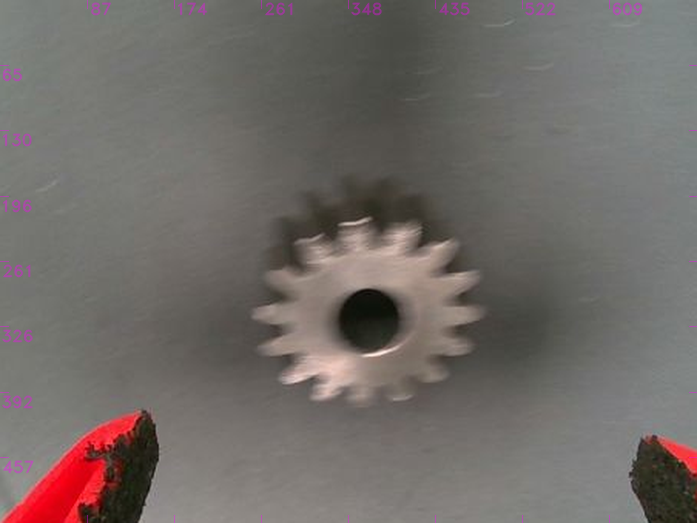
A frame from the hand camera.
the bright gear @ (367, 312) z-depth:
0.120 m
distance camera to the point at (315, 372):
0.118 m
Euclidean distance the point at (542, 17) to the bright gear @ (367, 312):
0.065 m
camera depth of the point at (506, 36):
0.116 m
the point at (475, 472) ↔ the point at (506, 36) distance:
0.115 m
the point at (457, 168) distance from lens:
0.127 m
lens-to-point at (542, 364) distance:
0.152 m
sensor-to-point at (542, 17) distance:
0.115 m
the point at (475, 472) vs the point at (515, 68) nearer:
the point at (515, 68)
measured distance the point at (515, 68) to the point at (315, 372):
0.071 m
